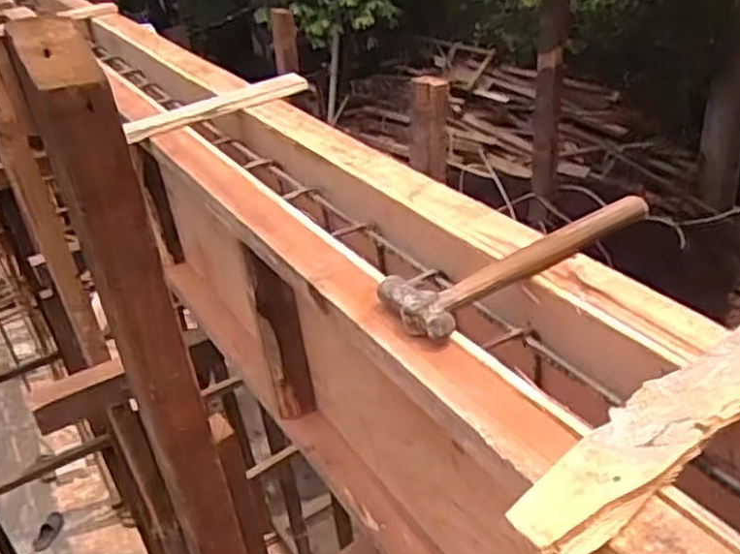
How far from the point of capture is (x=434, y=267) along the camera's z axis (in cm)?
84.7

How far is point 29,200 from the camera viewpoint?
3.849ft

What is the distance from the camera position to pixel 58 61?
0.53m

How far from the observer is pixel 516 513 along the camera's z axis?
48.0cm

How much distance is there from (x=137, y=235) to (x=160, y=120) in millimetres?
661

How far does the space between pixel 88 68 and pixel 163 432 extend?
13.82 inches

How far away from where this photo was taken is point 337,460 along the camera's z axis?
103.6cm

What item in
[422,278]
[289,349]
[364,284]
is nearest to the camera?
[364,284]

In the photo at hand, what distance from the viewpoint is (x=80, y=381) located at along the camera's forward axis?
129.8cm

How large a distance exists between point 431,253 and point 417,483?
0.28 m

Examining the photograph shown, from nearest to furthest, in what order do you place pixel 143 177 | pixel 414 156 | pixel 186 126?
pixel 186 126 → pixel 143 177 → pixel 414 156

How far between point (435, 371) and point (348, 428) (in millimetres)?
385

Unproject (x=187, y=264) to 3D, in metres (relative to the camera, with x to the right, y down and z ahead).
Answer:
(-0.378, -0.025, 1.518)

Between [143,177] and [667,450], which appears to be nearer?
[667,450]

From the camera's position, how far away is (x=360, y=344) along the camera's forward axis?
72.2 centimetres

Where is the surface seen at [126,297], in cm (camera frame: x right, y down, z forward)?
(-20.8, 1.8, 62.4)

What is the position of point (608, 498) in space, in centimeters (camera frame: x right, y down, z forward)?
(15.9, 14.8, 48.5)

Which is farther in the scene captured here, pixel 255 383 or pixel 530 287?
pixel 255 383

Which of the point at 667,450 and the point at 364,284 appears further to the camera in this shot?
the point at 364,284

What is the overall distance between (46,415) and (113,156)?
88.4cm

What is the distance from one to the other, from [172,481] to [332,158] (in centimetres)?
50.0

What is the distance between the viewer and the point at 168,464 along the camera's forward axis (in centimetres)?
73.0

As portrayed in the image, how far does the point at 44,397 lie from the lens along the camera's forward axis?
4.114 ft
